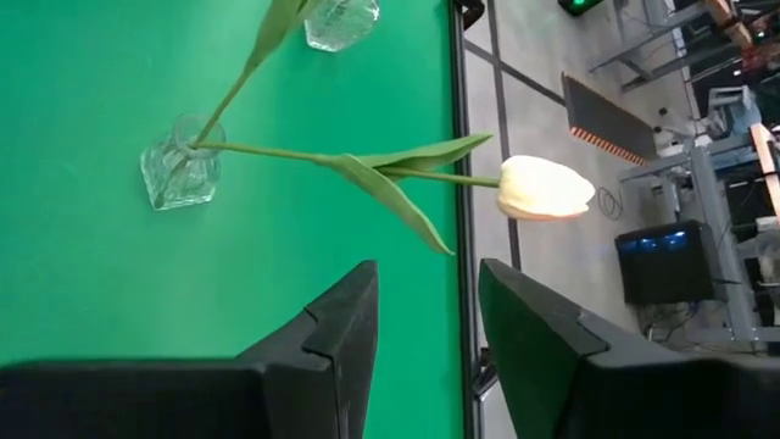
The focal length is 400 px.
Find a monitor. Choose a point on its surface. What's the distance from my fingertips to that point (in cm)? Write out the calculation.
Where the fingertips would meet: at (426, 285), depth ≈ 10.9 cm
Monitor: at (664, 264), depth ≈ 233.1 cm
Forward = object depth - fingertip depth = 233.1 - 10.9 = 222.2 cm
Right of the fingertips ≈ 162.7 cm
Down from the fingertips ≈ 25.4 cm
Straight-line distance = √(forward² + right² + down²) = √(222.2² + 162.7² + 25.4²) = 276.6 cm
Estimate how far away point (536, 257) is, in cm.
202.7
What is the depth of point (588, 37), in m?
3.099
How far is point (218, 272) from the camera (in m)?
0.387
